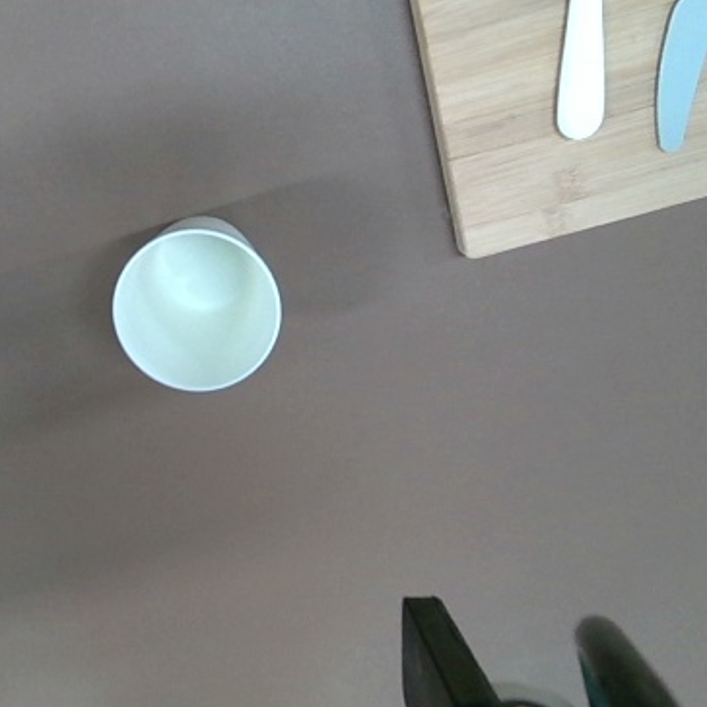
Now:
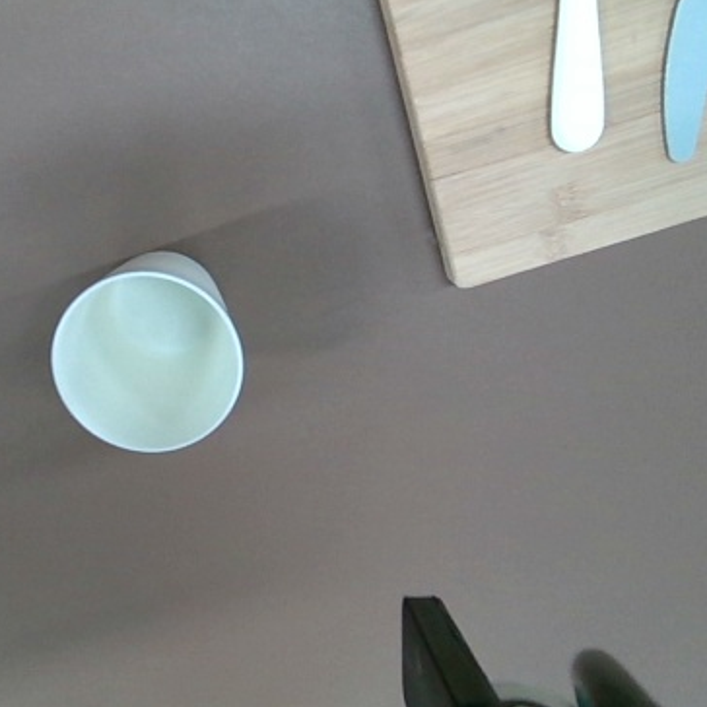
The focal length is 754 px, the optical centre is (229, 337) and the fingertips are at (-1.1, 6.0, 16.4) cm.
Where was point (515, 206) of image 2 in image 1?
[522, 186]
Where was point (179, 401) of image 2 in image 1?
[220, 348]
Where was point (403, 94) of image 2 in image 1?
[426, 82]
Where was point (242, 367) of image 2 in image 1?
[279, 320]
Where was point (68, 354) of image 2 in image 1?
[127, 302]
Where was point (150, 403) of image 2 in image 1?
[194, 349]
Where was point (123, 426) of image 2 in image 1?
[170, 368]
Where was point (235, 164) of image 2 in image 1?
[274, 140]
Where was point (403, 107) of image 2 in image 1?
[426, 94]
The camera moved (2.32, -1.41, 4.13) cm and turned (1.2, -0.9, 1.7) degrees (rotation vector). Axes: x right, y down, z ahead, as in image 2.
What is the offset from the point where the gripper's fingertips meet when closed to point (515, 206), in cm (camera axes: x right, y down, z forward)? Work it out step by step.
Same point in image 1: (522, 186)
Lens distortion: small
Without the rotation = (522, 186) rotated by (-1.2, 0.9, -1.7) degrees = (530, 193)
Disparity in x = 530 − 515 = 15 px
Pixels from centre = 530 − 229 = 301 px
Depth = (focal length × move right − pixels from centre × move ahead) ÷ disparity = (754 × 2.32 − 301 × 4.13) ÷ 15 = (1749.28 − 1243.13) ÷ 15 = 506.15 ÷ 15 = 33.7 cm
Right of the camera = (x − centre x) × depth ÷ focal length = (515 − 229) × 33.7 ÷ 754 = 12.8 cm
Down from the camera = (y − centre y) × depth ÷ focal length = (206 − 337) × 33.7 ÷ 754 = -5.9 cm
Offset = (right, down, depth) − fingertips = (12.8, -5.9, 33.7) − (-1.1, 6.0, 16.4) = (13.9, -11.9, 17.3) cm
Would closing now pinch that exact spot? no
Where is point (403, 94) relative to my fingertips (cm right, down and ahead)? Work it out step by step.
Same point in image 1: (426, 82)
Lens distortion: small
Without the rotation = (426, 82) rotated by (-1.2, 0.9, -1.7) degrees = (430, 93)
Disparity in x = 430 − 403 = 27 px
Pixels from centre = 430 − 229 = 201 px
Depth = (focal length × move right − pixels from centre × move ahead) ÷ disparity = (754 × 2.32 − 201 × 4.13) ÷ 27 = (1749.28 − 830.13) ÷ 27 = 919.15 ÷ 27 = 34.0 cm
Right of the camera = (x − centre x) × depth ÷ focal length = (403 − 229) × 34.0 ÷ 754 = 7.8 cm
Down from the camera = (y − centre y) × depth ÷ focal length = (94 − 337) × 34.0 ÷ 754 = -11.0 cm
Offset = (right, down, depth) − fingertips = (7.8, -11.0, 34.0) − (-1.1, 6.0, 16.4) = (8.9, -17.0, 17.6) cm
Would closing now pinch that exact spot? no
